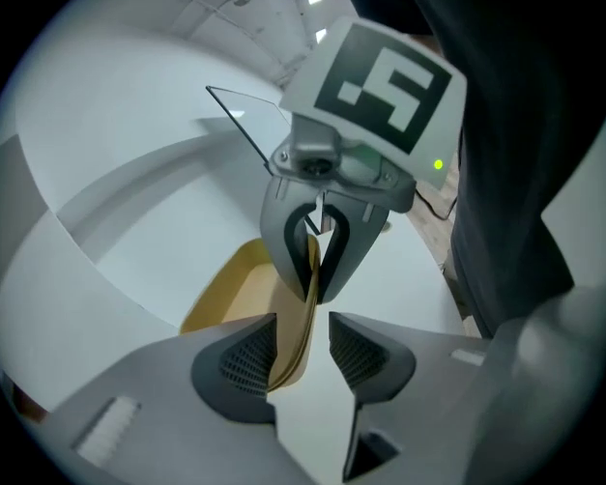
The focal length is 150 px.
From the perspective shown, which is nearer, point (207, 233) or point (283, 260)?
point (283, 260)

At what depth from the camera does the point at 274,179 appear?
11.5 centimetres

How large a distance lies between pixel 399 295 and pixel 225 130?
1169 millimetres

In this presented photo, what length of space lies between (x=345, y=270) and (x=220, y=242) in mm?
733

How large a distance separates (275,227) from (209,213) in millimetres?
736

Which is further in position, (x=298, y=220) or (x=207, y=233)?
(x=207, y=233)

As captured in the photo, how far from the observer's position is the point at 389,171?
9.6cm

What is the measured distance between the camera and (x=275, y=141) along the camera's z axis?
95.9 centimetres

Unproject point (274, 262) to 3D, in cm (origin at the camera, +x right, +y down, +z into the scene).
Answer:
(-2.6, 1.8, 13.2)

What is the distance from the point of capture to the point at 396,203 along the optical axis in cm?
10.6

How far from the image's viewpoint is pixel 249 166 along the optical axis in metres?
1.090

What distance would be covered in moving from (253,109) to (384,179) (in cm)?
123.3

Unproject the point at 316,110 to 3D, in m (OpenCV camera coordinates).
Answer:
(0.008, -0.078, 0.068)

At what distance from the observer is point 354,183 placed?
103mm

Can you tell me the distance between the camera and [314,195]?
11.4 cm

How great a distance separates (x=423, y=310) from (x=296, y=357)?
0.345 metres

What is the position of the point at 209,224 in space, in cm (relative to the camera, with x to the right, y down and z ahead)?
(-47.7, -9.1, 66.2)

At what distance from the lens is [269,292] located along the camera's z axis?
0.131m

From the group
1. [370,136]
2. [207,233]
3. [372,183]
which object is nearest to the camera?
[370,136]

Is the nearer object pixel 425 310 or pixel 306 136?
pixel 306 136

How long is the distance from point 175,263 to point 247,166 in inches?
36.62

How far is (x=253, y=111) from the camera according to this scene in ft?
2.603

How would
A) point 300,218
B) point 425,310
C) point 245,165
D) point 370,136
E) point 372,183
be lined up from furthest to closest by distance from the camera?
point 245,165
point 425,310
point 300,218
point 372,183
point 370,136
